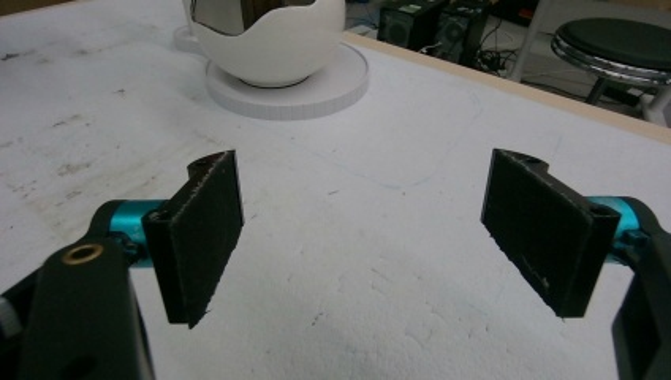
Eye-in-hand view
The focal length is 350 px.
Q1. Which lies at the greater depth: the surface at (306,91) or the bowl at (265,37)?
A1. The surface at (306,91).

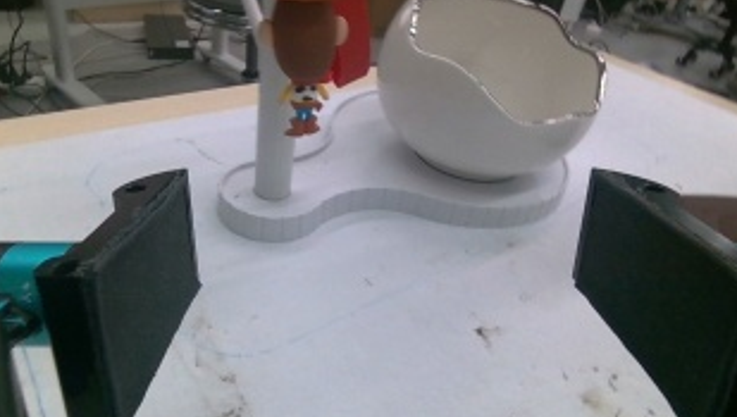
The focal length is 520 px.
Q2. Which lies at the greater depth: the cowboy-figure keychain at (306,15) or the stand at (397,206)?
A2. The stand.

